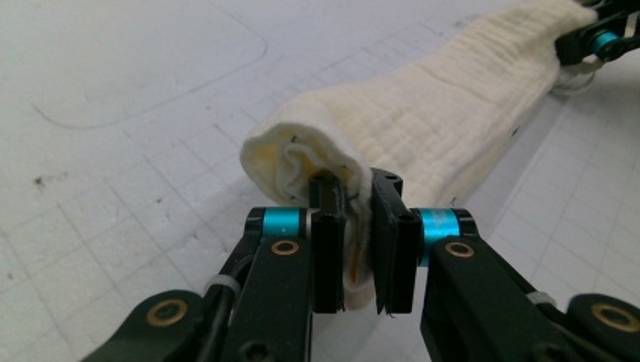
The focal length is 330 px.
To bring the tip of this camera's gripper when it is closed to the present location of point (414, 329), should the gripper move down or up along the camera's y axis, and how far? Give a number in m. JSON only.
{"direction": "down", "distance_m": 0.051}

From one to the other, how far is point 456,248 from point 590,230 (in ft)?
0.499

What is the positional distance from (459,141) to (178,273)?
0.472 ft

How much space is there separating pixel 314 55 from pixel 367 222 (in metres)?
0.176

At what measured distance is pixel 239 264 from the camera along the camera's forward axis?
72mm

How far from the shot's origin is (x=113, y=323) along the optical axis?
0.115m

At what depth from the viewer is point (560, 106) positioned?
244mm

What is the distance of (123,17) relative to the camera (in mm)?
234

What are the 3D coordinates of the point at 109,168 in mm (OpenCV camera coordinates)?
(-100, -6, 155)

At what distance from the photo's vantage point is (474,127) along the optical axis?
0.174 m

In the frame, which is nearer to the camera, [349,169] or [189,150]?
[349,169]

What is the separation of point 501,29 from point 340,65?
4.55 inches

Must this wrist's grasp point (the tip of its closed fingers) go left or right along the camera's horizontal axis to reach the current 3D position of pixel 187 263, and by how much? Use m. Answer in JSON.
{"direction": "left", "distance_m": 0.063}

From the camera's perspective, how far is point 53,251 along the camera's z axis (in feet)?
0.418

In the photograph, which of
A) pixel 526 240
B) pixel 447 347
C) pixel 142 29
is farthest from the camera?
pixel 142 29

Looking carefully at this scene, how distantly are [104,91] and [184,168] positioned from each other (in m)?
0.076

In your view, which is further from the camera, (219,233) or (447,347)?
(219,233)

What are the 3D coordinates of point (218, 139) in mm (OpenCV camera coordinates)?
(-55, -22, 175)

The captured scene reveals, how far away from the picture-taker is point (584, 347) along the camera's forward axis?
5.0cm

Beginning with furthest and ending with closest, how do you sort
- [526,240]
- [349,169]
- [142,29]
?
[142,29] > [526,240] > [349,169]

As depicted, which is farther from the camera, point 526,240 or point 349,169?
point 526,240

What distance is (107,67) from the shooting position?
0.199 metres

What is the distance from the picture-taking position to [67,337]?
0.363 ft

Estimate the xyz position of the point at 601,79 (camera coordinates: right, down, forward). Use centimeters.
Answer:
(24.2, -8.8, 28.0)

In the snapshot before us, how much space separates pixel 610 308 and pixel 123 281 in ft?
0.470

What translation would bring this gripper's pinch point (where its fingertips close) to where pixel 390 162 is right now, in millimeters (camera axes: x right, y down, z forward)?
(21, -16, 29)

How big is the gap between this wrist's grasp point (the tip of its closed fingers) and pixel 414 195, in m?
0.034
